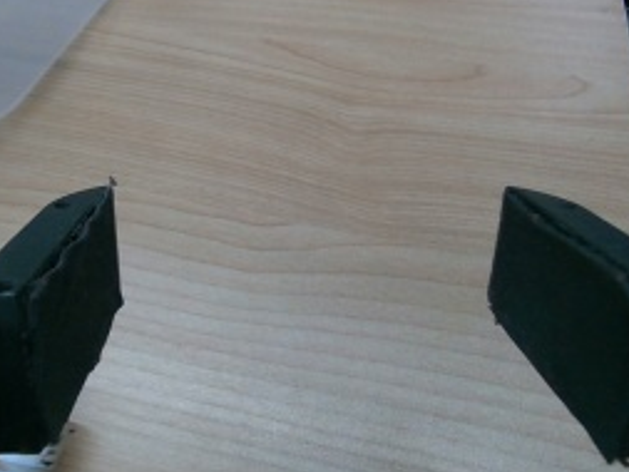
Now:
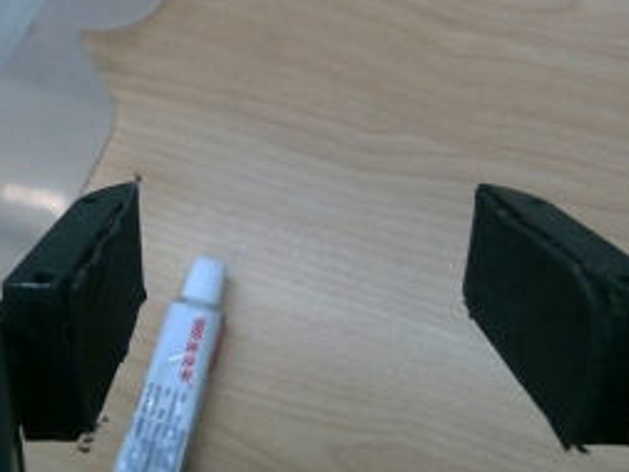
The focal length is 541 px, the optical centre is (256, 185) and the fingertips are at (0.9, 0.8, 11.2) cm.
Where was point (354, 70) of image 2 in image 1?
[241, 159]
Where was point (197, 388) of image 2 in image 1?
out of view
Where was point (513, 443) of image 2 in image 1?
out of view
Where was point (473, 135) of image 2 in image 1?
[381, 218]
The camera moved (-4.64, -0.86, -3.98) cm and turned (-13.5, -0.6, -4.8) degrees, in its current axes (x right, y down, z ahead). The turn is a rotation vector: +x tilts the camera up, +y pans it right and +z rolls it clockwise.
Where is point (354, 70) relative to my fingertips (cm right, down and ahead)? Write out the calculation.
Same point in image 1: (241, 159)
Lens distortion: small
With the camera's turn undone = (241, 159) rotated by (13.5, 0.6, 4.8) degrees = (254, 26)
Disparity in x = 254 - 354 = -100 px
Pixels from centre = 254 - 256 = -2 px
Depth = (focal length · move right - pixels from centre · move ahead) / disparity = (541 · (-4.64) - (-2) · (-3.98)) / (-100) = (-2510.24 - 7.96) / (-100) = -2518.2 / (-100) = 25.2 cm
Right of the camera = (x - centre x) · depth / focal length = (354 - 256) · 25.2 / 541 = 4.6 cm
Down from the camera = (y - centre y) · depth / focal length = (70 - 185) · 25.2 / 541 = -5.4 cm
From the fingertips = (right, down, depth) - fingertips = (4.6, -5.4, 25.2) - (0.9, 0.8, 11.2) = (3.7, -6.2, 14.0) cm
Between the fingers? no
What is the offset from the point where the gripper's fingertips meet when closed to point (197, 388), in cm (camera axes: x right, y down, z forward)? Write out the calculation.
Same point in image 1: out of view, so can't triangulate
Estimated depth ≈ 18.8 cm
Right of the camera = (x - centre x) · depth / focal length = (197 - 256) · 18.8 / 541 = -2.1 cm
Down from the camera = (y - centre y) · depth / focal length = (388 - 185) · 18.8 / 541 = 7.1 cm
From the fingertips = (right, down, depth) - fingertips = (-2.1, 7.1, 18.8) - (0.9, 0.8, 11.2) = (-3.0, 6.3, 7.6) cm
Between the fingers? no
